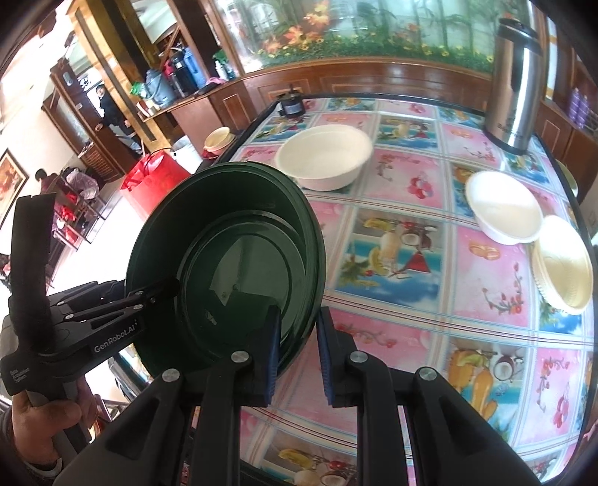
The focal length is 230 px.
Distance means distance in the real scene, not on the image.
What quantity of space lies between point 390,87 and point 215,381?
1335 mm

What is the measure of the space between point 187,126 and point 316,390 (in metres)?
1.797

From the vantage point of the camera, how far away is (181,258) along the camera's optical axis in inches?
7.86

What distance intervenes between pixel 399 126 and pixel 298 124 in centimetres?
23.2

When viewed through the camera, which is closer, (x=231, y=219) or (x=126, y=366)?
(x=231, y=219)

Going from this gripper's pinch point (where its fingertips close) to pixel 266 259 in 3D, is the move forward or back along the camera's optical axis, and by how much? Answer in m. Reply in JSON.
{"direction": "forward", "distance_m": 0.054}

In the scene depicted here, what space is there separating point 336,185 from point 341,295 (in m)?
0.157

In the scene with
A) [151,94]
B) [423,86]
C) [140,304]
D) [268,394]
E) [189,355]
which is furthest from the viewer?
[151,94]

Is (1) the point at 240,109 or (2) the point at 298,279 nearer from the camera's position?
(2) the point at 298,279

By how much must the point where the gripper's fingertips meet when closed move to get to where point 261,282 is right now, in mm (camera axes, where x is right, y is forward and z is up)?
(-29, 50, 13)

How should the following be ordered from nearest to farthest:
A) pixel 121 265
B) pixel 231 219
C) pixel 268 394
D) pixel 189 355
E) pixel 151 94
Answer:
pixel 268 394
pixel 189 355
pixel 231 219
pixel 151 94
pixel 121 265

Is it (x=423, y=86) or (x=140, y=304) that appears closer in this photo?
(x=140, y=304)

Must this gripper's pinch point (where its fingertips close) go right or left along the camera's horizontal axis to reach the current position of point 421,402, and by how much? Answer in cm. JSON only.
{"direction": "right", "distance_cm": 3.8}

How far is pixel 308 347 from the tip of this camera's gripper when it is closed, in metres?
0.123

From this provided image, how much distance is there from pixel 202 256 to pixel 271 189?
94mm

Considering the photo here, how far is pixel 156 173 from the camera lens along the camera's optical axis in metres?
0.553

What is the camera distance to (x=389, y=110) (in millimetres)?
436

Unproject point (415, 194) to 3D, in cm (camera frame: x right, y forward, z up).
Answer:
(17.3, 29.8, 8.5)

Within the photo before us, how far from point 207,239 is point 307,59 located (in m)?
1.280

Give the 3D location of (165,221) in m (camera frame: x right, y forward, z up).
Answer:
(-0.119, 0.182, 0.029)

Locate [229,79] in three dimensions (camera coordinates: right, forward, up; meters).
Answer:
(-0.433, 1.119, 1.114)

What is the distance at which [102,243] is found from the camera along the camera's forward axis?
189.2 centimetres

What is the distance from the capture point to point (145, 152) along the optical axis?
1.982m

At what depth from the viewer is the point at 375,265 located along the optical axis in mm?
262

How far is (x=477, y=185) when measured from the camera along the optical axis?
239 millimetres

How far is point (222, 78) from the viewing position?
111.2 centimetres

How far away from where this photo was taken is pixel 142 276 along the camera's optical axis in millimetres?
174
